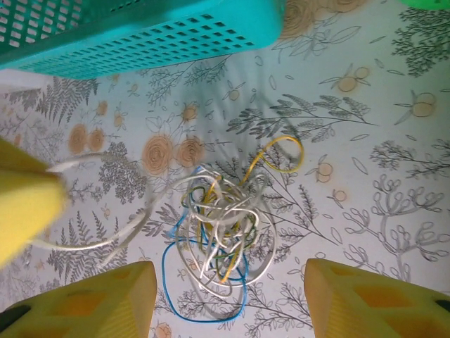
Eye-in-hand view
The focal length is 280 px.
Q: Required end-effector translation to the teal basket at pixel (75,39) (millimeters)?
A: Left 98 millimetres, up 73 millimetres, forward 125 millimetres
